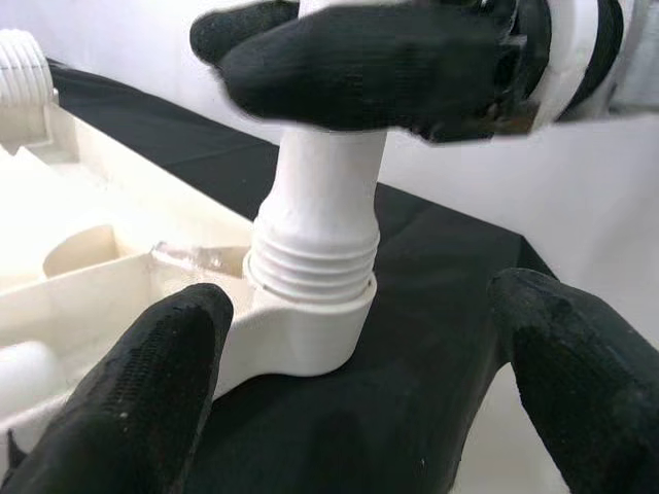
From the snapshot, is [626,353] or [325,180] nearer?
[626,353]

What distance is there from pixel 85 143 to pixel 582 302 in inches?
13.30

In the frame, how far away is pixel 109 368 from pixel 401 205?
359mm

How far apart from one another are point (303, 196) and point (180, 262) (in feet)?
0.20

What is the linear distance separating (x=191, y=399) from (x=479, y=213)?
0.37 m

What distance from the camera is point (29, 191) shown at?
0.772 ft

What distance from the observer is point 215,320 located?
3.49 inches

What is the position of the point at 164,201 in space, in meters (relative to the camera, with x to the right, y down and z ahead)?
(-0.103, -0.028, 0.252)

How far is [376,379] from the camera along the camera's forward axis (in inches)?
7.94

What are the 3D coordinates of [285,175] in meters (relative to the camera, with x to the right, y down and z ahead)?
(-0.018, -0.027, 0.155)

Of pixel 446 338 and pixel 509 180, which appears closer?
pixel 446 338

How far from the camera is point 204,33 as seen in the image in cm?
13.7

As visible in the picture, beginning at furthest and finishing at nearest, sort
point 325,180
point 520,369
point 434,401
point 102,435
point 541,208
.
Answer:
point 541,208 > point 434,401 > point 325,180 > point 520,369 > point 102,435

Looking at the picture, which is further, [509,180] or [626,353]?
[509,180]

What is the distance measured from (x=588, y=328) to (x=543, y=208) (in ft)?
1.11

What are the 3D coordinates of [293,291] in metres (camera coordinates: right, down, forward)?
(-0.016, 0.017, 0.165)

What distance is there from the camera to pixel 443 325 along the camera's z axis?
9.88 inches

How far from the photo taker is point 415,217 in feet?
1.27

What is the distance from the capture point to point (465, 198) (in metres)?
0.40

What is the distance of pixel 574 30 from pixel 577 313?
8.3 centimetres

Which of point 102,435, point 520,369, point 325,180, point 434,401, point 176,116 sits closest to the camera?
point 102,435

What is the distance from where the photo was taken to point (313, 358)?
184mm

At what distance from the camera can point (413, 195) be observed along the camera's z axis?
1.425 feet
